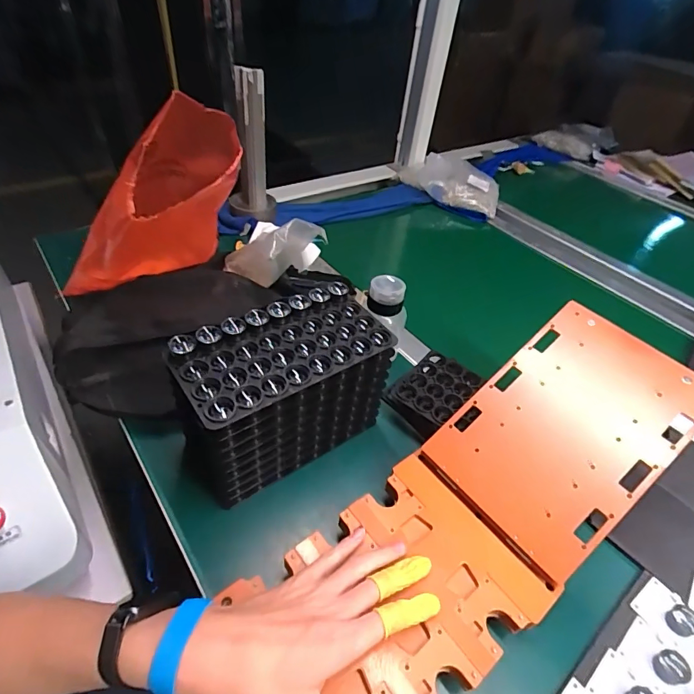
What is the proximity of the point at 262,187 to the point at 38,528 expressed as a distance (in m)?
0.627

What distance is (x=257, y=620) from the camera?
28.9 cm

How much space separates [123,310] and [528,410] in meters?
0.489

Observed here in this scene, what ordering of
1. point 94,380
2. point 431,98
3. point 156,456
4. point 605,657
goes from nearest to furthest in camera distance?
point 605,657, point 156,456, point 94,380, point 431,98

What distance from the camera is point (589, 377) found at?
0.419 m

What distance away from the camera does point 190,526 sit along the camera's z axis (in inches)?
16.18

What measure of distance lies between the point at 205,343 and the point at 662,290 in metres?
0.802

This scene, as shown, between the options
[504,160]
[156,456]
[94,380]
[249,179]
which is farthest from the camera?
[504,160]

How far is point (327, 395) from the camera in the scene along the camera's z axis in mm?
395

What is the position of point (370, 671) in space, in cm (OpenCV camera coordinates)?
(1.7, 23.6, 30.7)

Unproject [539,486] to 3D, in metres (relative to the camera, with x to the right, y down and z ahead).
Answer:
(0.175, 0.127, 0.384)

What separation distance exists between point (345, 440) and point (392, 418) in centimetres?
7.6

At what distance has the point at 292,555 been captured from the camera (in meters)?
0.358

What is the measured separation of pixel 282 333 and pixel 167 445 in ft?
0.622

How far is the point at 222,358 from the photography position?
0.371m

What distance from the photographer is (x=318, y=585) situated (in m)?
0.326

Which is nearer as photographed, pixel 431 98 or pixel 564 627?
pixel 564 627

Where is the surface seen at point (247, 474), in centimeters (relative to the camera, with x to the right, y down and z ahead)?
(-9.4, 12.1, 39.9)

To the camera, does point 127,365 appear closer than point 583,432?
No

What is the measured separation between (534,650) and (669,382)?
26.6cm

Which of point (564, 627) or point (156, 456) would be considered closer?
point (564, 627)

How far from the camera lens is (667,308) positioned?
737 millimetres

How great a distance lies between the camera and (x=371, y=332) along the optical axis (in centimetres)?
41.6
